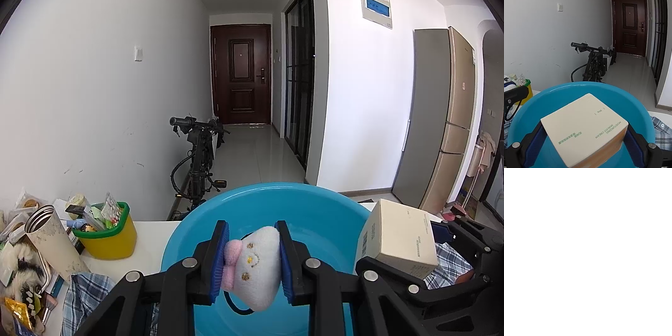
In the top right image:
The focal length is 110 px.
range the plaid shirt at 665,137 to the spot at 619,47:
3969 millimeters
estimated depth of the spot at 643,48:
3486 millimeters
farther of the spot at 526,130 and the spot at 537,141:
The spot at 526,130
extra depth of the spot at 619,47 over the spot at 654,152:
3767 millimeters
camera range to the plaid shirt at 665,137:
260 millimeters
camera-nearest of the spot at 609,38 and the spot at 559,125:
The spot at 559,125
